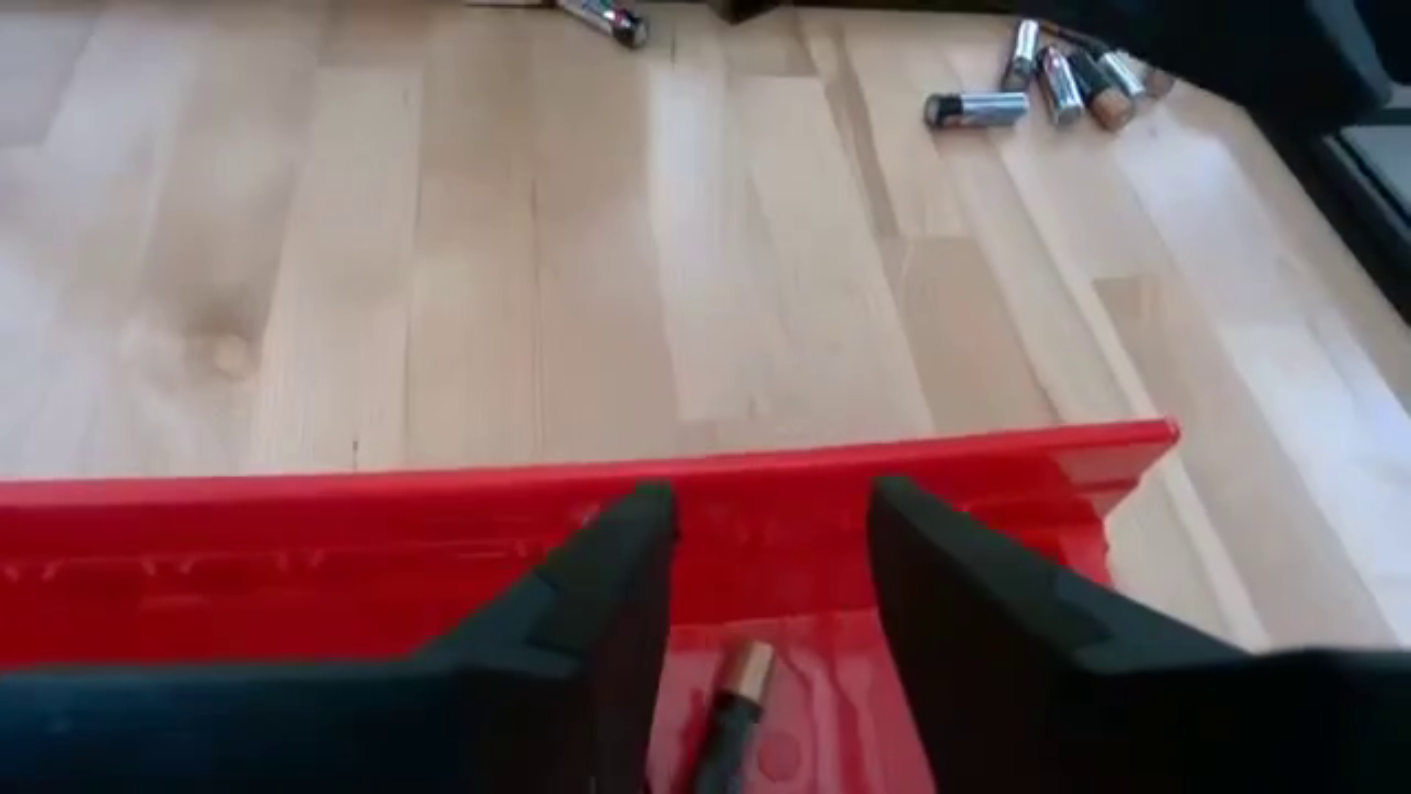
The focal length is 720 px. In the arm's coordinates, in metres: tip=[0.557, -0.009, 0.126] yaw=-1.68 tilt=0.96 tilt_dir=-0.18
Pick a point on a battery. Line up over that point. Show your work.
Battery: at (735, 700)
Spot straight below the gripper: (699, 682)
Offset right in the image ≈ 0.010 m
Offset up in the image ≈ -0.005 m
Image right, in the arm's axes = (cos(yaw), sin(yaw)) = (cos(-1.68), sin(-1.68)) = (-0.109, -0.994)
Image up, in the arm's axes = (-sin(yaw), cos(yaw)) = (0.994, -0.109)
Move = offset right · image right + offset up · image up = 0.010 · (-0.109, -0.994) + (-0.005) · (0.994, -0.109) = (-0.006, -0.009) m
Target = tip + move = (0.557, -0.009) + (-0.006, -0.009) = (0.551, -0.018) m
Length of the move = √((-0.006)² + (-0.009)²) = 0.011 m
Lined up to begin with (within 0.02 m)? 0.011 < 0.02, so yes
